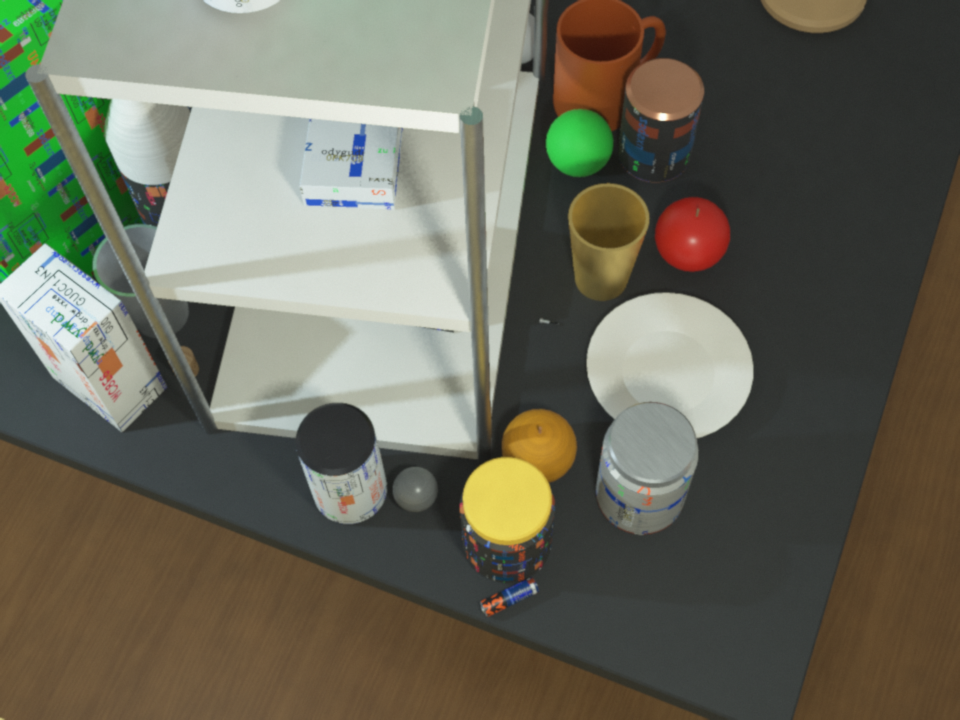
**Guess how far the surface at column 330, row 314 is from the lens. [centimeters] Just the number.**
98.6

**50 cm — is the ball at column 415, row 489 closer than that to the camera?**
No.

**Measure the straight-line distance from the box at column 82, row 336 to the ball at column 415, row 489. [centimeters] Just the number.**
30.7

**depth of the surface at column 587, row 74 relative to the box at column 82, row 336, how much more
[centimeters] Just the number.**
20.3

